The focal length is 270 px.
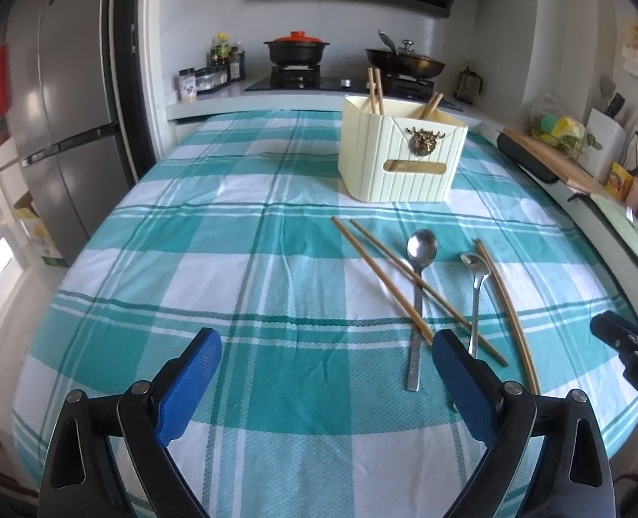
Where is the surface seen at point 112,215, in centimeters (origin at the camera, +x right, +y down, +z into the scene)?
(-32.2, -6.7, 32.4)

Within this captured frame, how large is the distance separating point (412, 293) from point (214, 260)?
0.662ft

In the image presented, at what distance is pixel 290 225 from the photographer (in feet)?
1.027

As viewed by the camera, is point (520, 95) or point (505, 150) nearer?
point (505, 150)

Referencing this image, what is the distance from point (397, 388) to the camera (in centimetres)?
17.7

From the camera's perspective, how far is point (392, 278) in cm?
25.9

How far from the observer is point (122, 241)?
0.282 m

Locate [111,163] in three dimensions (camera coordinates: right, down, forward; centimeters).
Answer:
(-73.6, -33.6, 69.6)

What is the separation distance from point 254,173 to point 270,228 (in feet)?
0.487

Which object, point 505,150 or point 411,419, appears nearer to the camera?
point 411,419

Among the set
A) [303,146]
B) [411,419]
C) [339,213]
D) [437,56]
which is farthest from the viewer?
[437,56]

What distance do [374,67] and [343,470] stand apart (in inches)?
54.91

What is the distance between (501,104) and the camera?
30.89 inches

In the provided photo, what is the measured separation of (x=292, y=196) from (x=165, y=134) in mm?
635

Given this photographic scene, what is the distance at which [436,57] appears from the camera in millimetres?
949

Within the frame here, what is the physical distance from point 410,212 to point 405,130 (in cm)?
11.2

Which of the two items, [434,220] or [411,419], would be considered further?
[434,220]

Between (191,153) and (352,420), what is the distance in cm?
53.8

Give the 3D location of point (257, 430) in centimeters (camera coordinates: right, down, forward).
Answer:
(-4.2, 11.6, 15.2)

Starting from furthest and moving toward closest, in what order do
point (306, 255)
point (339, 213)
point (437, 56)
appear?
point (437, 56) → point (339, 213) → point (306, 255)

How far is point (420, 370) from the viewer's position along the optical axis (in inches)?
7.42

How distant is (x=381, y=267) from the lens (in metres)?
0.269

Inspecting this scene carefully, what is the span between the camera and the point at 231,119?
64.3 cm
